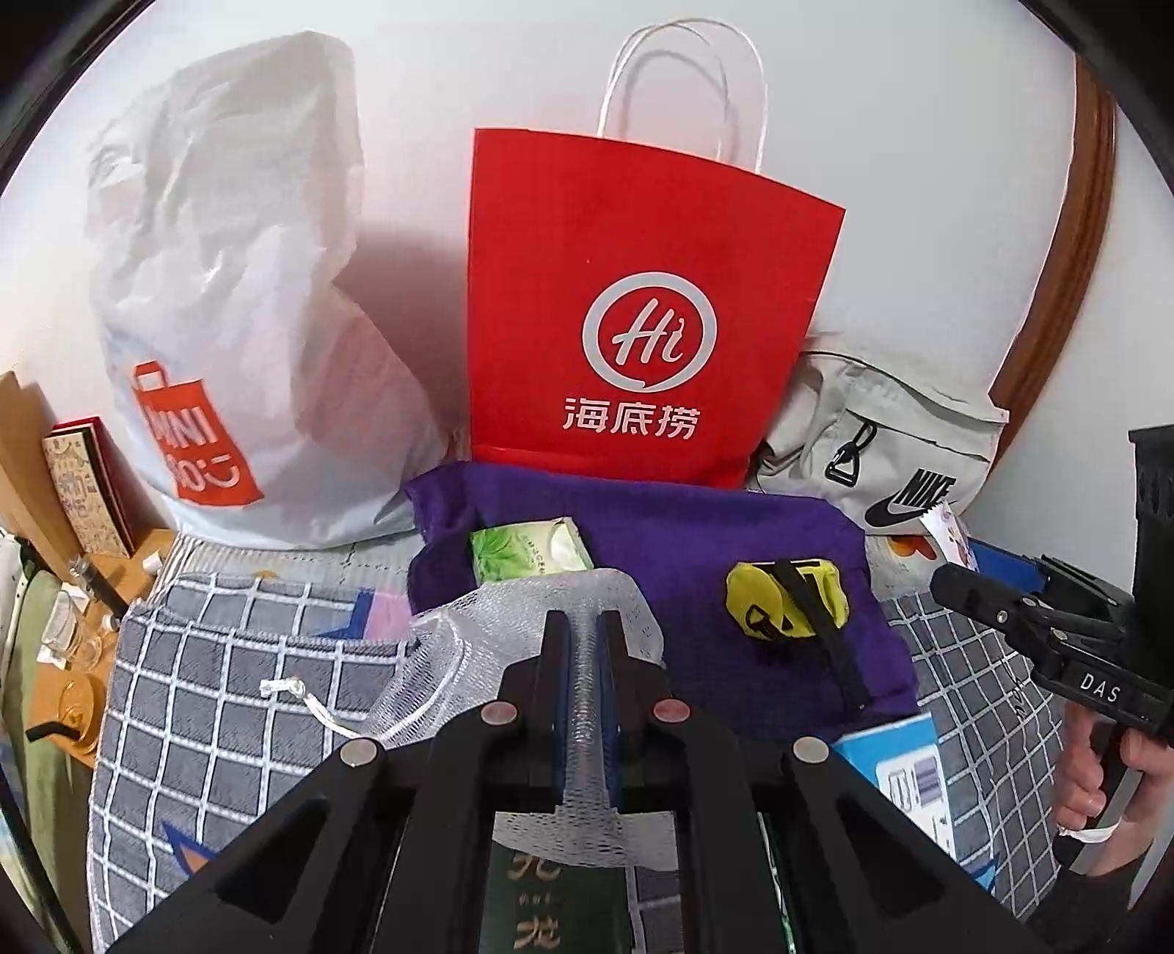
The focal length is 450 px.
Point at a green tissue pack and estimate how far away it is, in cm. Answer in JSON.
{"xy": [532, 550], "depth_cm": 29.6}
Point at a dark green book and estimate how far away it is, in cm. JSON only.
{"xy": [558, 895], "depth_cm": 13.3}
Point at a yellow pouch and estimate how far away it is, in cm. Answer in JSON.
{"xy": [785, 602], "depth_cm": 29.6}
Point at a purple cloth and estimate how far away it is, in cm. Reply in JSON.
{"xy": [697, 543], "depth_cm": 35.1}
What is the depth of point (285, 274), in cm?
14.7
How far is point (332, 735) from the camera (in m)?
0.212
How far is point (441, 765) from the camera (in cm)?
6.5
